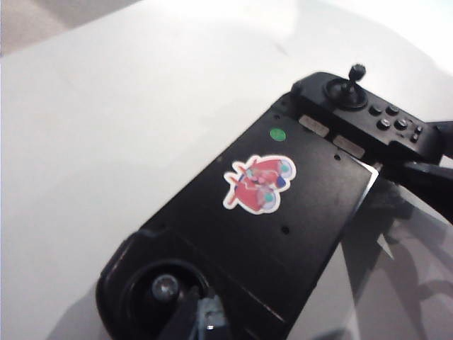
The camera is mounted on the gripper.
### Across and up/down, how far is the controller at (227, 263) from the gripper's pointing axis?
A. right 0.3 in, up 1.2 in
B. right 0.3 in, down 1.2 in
B.

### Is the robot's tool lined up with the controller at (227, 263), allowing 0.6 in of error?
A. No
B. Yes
A.

